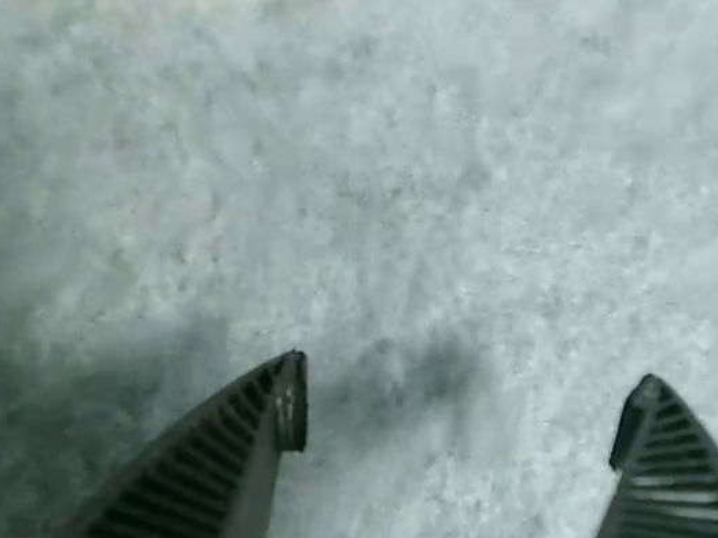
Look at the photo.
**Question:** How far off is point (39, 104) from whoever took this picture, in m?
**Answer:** 0.164

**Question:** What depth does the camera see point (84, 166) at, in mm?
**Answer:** 160

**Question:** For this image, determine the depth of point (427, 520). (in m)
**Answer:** 0.145

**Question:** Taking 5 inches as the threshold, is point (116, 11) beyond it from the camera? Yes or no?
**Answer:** yes

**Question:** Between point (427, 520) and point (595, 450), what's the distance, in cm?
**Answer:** 4.4

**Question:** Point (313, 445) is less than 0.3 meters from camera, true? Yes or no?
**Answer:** yes

